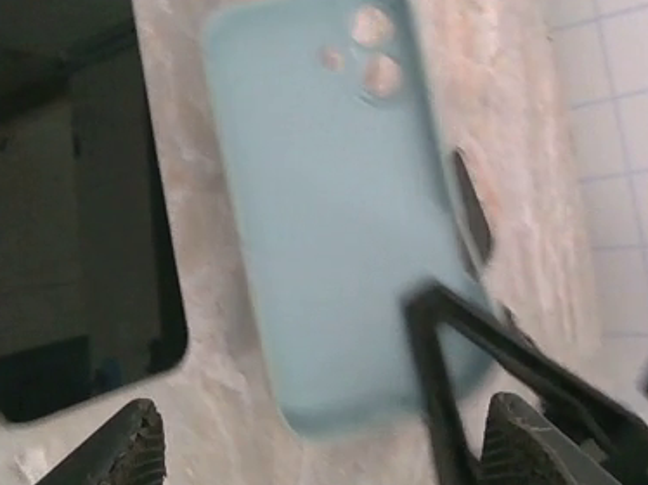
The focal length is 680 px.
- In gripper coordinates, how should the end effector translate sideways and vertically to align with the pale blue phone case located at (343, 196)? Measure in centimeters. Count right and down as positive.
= 0.8, 3.4
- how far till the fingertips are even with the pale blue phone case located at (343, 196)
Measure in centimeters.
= 13.8
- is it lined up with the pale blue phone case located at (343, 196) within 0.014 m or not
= no
